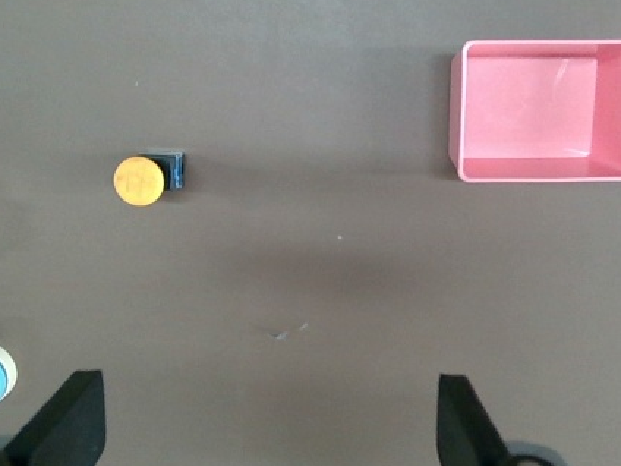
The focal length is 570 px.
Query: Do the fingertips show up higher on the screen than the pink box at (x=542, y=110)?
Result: no
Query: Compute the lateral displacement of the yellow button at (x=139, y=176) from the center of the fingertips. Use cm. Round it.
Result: left: 12
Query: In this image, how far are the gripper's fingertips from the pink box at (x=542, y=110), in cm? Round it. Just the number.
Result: 42
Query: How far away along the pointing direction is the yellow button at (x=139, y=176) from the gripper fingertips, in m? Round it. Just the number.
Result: 0.28
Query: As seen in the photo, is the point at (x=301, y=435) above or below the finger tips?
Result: below
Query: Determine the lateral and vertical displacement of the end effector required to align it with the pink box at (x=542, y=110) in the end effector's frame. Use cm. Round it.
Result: right: 22; up: 8
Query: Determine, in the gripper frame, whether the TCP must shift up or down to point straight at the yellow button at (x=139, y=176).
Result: up
